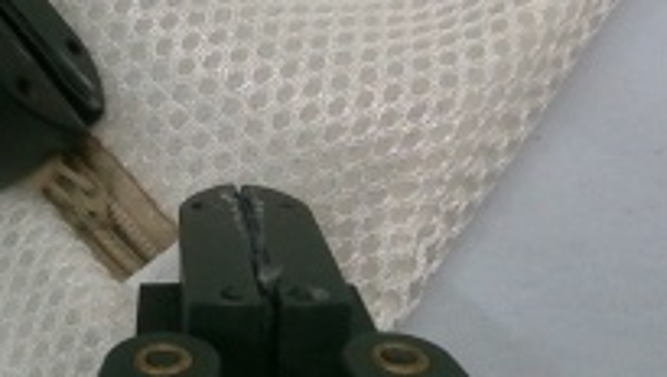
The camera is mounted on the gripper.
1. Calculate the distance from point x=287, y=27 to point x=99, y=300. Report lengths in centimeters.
About 5.6 centimeters
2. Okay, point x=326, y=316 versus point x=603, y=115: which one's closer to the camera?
Point x=326, y=316
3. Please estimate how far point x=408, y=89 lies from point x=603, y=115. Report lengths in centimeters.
About 3.6 centimeters
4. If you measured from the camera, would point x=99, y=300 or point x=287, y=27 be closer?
Point x=99, y=300
